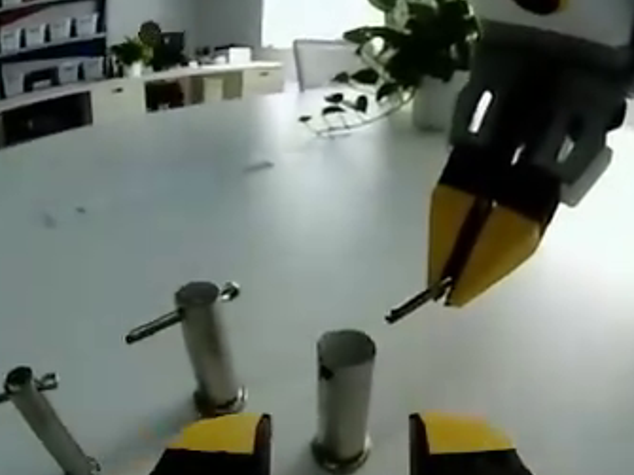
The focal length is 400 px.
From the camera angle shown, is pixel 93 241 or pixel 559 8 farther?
pixel 93 241

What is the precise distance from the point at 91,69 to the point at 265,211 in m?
4.99

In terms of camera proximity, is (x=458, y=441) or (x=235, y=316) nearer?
(x=458, y=441)

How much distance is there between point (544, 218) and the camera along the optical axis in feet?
0.47

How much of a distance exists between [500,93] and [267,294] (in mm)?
190

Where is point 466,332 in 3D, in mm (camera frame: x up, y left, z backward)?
(-59, -93, -234)

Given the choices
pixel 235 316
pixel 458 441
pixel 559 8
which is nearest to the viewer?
pixel 458 441

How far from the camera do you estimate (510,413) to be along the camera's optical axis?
17.5 cm

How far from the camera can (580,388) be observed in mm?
183

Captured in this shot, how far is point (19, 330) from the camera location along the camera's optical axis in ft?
0.71

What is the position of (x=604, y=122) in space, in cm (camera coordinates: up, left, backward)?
(5.0, -12.3, -13.6)

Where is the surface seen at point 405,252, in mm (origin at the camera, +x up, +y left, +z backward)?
(-12, -73, -325)

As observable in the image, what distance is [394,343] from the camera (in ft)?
0.74

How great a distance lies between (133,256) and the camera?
1.018ft

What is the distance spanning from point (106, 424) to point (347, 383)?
128 mm

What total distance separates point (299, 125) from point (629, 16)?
69.9 centimetres

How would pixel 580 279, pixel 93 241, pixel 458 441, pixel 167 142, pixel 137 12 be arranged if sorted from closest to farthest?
pixel 458 441 < pixel 580 279 < pixel 93 241 < pixel 167 142 < pixel 137 12

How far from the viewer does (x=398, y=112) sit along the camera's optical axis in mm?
937

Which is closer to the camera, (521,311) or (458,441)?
(458,441)

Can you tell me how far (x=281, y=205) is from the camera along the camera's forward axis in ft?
1.33

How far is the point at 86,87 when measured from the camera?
232.1 centimetres

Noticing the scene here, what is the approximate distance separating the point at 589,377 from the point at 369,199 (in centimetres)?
28.7

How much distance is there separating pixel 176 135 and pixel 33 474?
0.66 m
